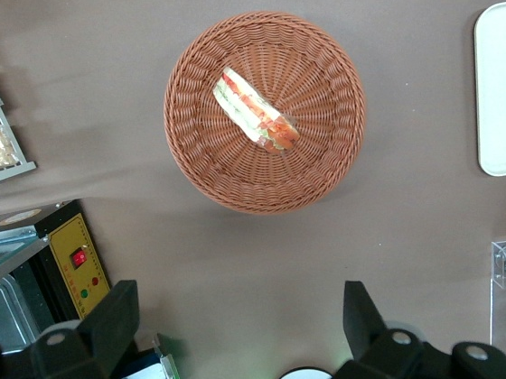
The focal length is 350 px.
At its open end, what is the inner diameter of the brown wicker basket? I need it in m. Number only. 0.275
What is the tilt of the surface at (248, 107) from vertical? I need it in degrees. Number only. 43
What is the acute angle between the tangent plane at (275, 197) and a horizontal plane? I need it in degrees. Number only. 57
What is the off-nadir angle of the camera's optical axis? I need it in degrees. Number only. 18
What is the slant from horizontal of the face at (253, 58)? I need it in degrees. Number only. 1
